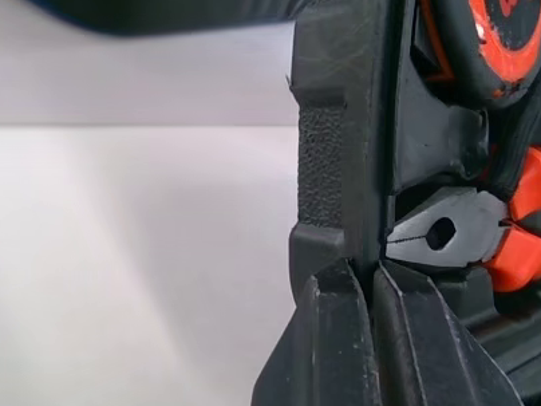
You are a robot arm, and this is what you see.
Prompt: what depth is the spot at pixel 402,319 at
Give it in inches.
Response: The spot at pixel 402,319 sits about 2.8 in away.

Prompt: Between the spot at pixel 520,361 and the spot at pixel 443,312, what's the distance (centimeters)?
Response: Looks like 8.3 cm.

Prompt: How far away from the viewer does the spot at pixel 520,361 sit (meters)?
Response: Around 0.137 m.

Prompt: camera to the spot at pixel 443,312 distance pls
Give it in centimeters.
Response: About 7.2 cm.

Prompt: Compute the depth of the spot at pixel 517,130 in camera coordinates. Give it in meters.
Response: The spot at pixel 517,130 sits about 0.127 m away.

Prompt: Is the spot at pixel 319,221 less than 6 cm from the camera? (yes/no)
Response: no

